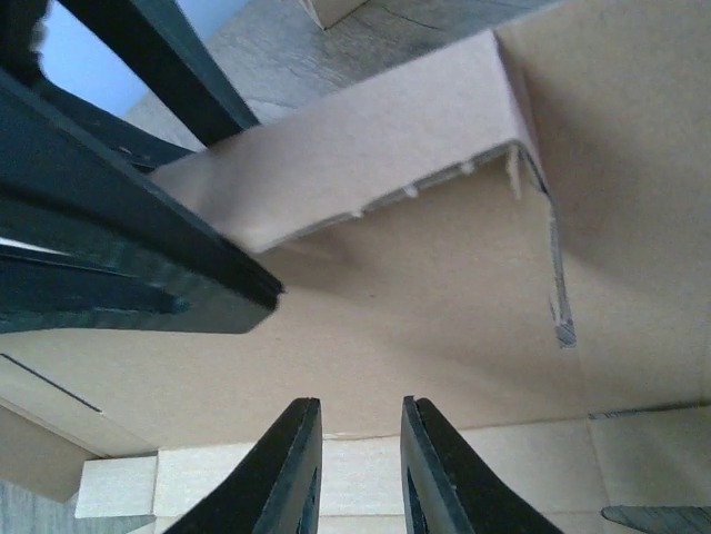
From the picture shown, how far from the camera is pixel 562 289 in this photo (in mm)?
102

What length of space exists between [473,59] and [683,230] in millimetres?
59

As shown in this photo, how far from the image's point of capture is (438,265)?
3.86 inches

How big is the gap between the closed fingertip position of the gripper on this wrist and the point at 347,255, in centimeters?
3.7

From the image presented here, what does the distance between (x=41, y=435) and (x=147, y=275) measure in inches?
8.27

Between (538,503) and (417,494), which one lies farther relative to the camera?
(538,503)

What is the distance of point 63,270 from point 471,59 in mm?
74

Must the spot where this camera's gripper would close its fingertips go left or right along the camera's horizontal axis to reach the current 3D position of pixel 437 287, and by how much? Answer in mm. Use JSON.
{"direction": "right", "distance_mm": 18}

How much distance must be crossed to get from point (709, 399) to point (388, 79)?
0.140 meters

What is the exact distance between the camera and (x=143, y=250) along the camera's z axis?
5.8 centimetres

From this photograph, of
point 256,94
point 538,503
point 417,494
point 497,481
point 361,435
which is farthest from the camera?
point 256,94

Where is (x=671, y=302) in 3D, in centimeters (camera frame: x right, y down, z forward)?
(7.5, 0.8, 10.2)

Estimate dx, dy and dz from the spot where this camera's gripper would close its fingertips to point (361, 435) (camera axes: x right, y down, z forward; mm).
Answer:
(2, 34, 82)

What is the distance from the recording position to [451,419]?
0.157 m

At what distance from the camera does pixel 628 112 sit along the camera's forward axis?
7.1cm

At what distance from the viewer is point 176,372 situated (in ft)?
0.499

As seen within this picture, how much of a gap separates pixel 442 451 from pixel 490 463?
98 mm

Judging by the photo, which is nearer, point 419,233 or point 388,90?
point 388,90

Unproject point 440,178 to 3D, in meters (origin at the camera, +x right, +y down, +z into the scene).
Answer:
(0.011, -0.011, 0.054)

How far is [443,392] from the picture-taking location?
0.470ft

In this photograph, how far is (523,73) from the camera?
0.228 ft

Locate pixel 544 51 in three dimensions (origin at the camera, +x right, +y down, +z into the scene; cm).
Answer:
(3.0, -3.3, 6.7)

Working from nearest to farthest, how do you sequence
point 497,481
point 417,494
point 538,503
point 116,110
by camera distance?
point 497,481 → point 417,494 → point 538,503 → point 116,110

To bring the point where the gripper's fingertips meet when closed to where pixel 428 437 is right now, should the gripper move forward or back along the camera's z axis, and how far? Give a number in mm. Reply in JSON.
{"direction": "back", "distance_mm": 21}

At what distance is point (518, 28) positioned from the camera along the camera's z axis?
2.54 inches

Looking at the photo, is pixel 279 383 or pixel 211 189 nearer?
pixel 211 189

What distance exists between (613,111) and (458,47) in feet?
0.095
